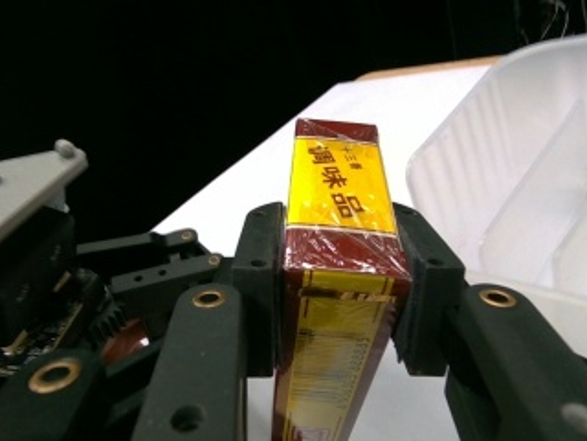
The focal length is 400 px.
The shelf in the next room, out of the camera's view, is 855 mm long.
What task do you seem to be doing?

I seem to be picking up or moving a small packaged box, perhaps to place it in the nearby white plastic container.

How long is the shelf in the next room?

855 mm

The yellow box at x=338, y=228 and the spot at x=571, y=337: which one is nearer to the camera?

yellow box at x=338, y=228

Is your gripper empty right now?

No, the gripper is holding something between its jaws.

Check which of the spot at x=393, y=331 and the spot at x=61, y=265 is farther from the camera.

spot at x=61, y=265

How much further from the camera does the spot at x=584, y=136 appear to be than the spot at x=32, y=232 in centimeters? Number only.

8.5

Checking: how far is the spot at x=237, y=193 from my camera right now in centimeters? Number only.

46.9

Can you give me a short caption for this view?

Black gripper holding a red and yellow seasoning box

